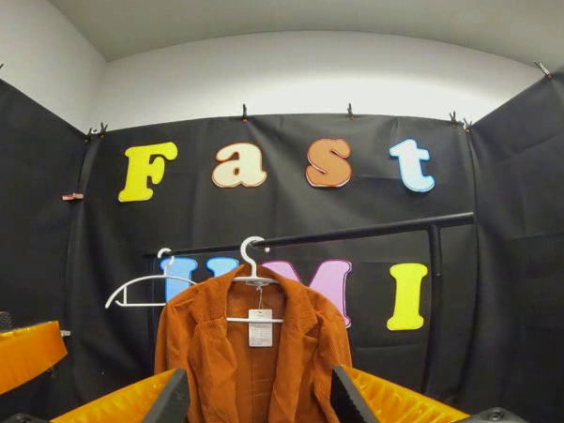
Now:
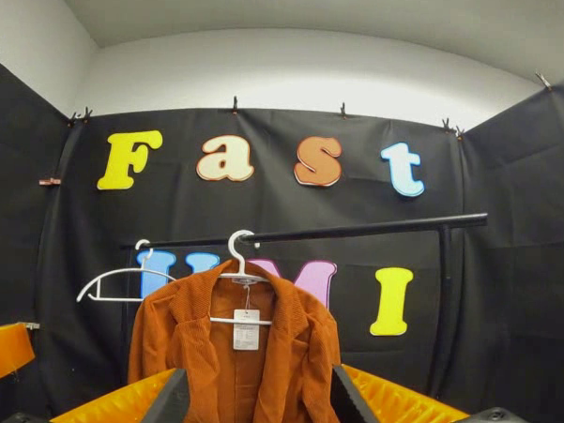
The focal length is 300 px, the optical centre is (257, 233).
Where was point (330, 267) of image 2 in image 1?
[345, 265]
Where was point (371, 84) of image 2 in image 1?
[377, 82]
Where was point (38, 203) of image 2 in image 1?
[63, 218]
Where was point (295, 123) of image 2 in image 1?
[303, 127]
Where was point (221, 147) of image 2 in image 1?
[234, 155]
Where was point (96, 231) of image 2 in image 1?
[119, 241]
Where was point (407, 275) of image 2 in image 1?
[421, 270]
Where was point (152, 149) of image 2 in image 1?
[168, 160]
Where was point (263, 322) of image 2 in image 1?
[275, 320]
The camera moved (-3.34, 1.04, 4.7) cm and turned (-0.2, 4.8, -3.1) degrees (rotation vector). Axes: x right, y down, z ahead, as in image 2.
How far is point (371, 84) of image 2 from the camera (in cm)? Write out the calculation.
In image 1: (377, 82)
Lens distortion: too large to triangulate
Depth: about 161.8 cm
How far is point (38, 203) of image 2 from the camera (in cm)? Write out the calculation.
In image 1: (63, 218)
Lens distortion: too large to triangulate
Depth: about 104.8 cm
